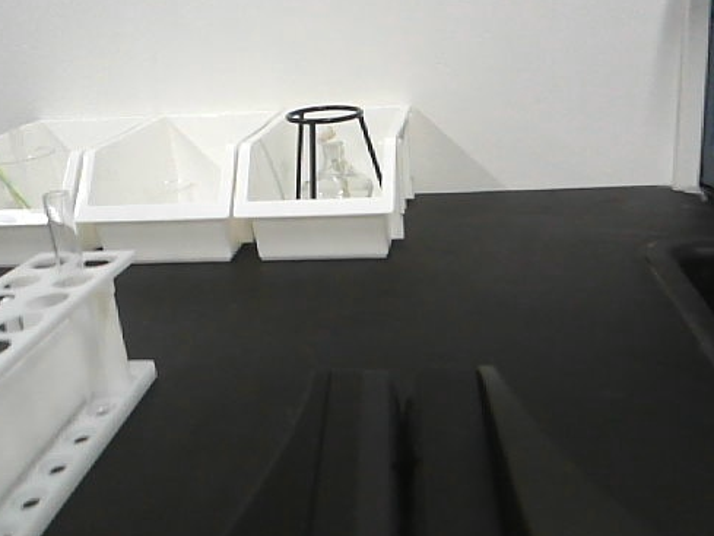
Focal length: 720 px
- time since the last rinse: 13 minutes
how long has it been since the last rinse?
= it's been 13 minutes since the last rinse.
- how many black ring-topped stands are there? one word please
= one
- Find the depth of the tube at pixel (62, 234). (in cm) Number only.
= 46.1
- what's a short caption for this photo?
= lab bench with glassware and bins
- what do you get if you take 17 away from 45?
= you get 28
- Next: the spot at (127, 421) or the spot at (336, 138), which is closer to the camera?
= spot at (127, 421)
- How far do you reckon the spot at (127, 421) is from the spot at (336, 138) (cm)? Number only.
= 37.9
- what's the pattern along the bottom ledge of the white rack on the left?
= it has a row of small round holes along it.
